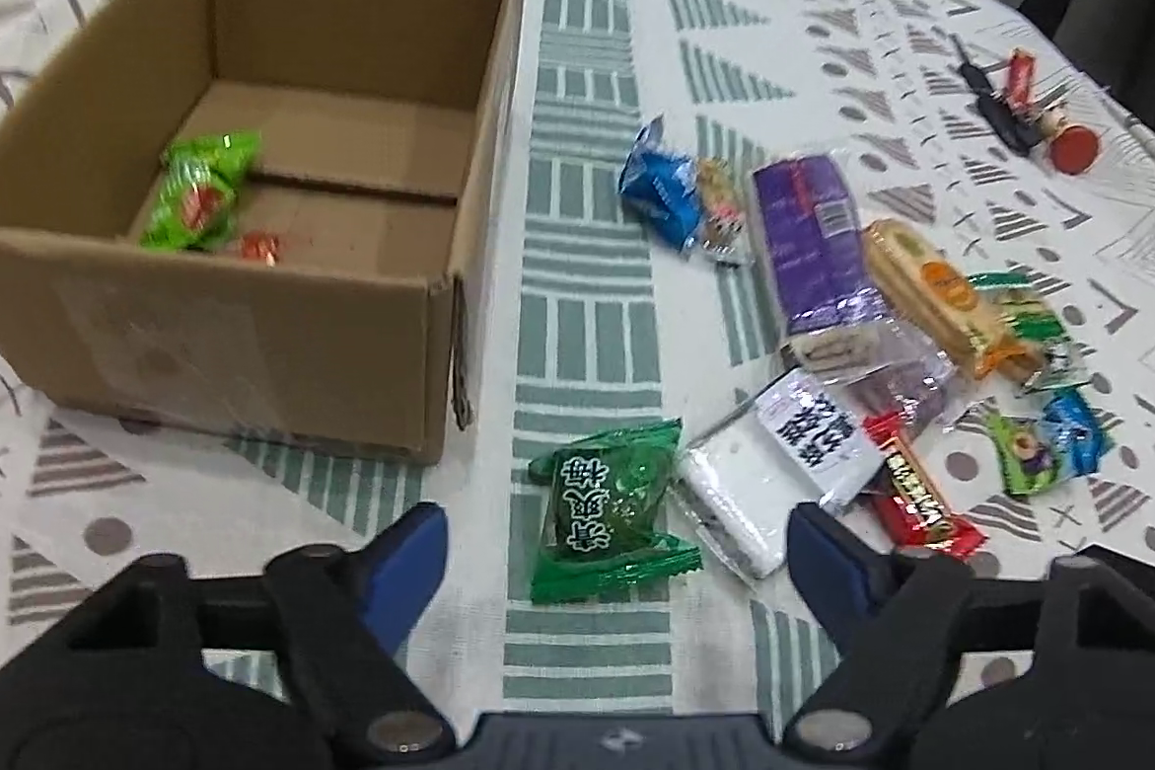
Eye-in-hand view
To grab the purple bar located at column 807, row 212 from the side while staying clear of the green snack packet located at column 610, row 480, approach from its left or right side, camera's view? right
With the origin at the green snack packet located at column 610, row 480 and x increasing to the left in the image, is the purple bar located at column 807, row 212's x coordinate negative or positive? negative
